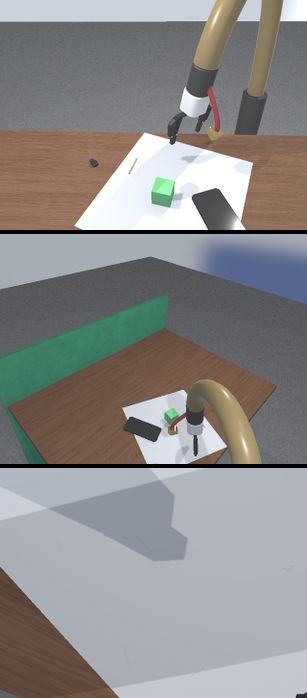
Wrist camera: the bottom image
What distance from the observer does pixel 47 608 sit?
0.492ft

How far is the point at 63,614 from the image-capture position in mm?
153

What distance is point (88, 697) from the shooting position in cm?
18.8

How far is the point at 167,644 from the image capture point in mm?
171

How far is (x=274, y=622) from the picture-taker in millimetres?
171
